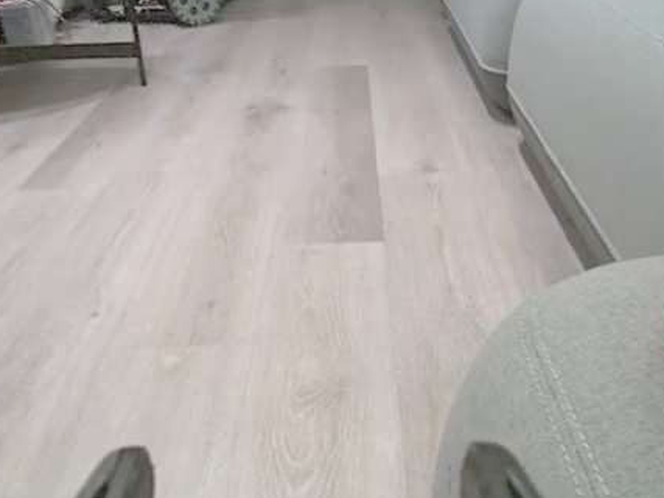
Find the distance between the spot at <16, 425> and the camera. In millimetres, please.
894 millimetres
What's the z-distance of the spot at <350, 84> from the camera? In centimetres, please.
220.5 centimetres
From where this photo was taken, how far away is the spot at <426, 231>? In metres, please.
1.323 metres
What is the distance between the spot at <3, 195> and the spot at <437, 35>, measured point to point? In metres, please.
1.602 metres
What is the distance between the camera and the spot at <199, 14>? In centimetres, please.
315.6 centimetres
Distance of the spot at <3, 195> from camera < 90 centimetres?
no
